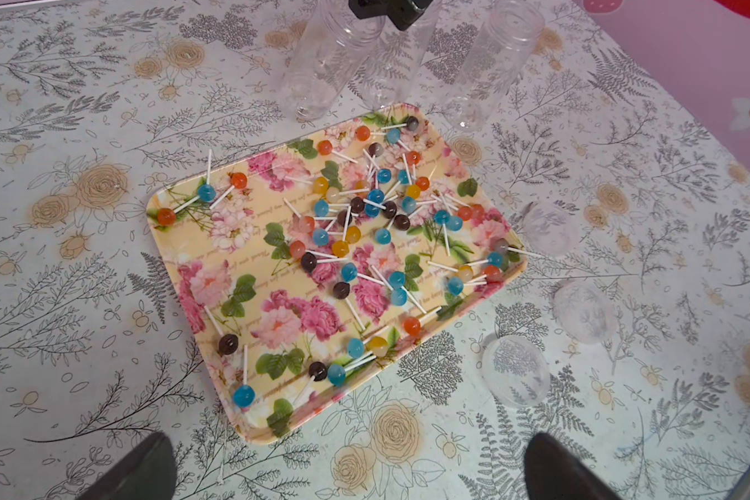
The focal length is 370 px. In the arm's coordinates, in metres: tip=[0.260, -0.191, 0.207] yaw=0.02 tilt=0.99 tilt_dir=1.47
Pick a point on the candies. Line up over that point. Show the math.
Candies: pixel (352, 236)
Going straight down, the gripper lands at: (304, 455)
Gap right in the picture ≈ 0.032 m
Gap up in the picture ≈ 0.158 m
Picture right, in the arm's axes = (cos(yaw), sin(yaw)) = (cos(0.02), sin(0.02)) = (1.000, 0.020)
Picture up, in the arm's axes = (-sin(yaw), cos(yaw)) = (-0.020, 1.000)
Move = gap right × picture right + gap up × picture up = 0.032 × (1.000, 0.020) + 0.158 × (-0.020, 1.000) = (0.029, 0.159) m
Goal = tip + move = (0.260, -0.191) + (0.029, 0.159) = (0.289, -0.032) m
Length of the move = √(0.029² + 0.159²) = 0.162 m
Lined up before the move (within 0.02 m)? 0.162 ≥ 0.02, so no
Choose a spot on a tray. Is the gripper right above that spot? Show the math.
Tray: pixel (260, 435)
Going straight down, the gripper lands at: (304, 455)
Gap right in the picture ≈ -0.031 m
Gap up in the picture ≈ 0.012 m
Picture right, in the arm's axes = (cos(yaw), sin(yaw)) = (cos(0.02), sin(0.02)) = (1.000, 0.020)
Picture up, in the arm's axes = (-sin(yaw), cos(yaw)) = (-0.020, 1.000)
Move = gap right × picture right + gap up × picture up = -0.031 × (1.000, 0.020) + 0.012 × (-0.020, 1.000) = (-0.031, 0.011) m
Goal = tip + move = (0.260, -0.191) + (-0.031, 0.011) = (0.229, -0.180) m
Length of the move = √((-0.031)² + 0.011²) = 0.033 m
Lined up (within 0.02 m)? 0.033 ≥ 0.02, so no
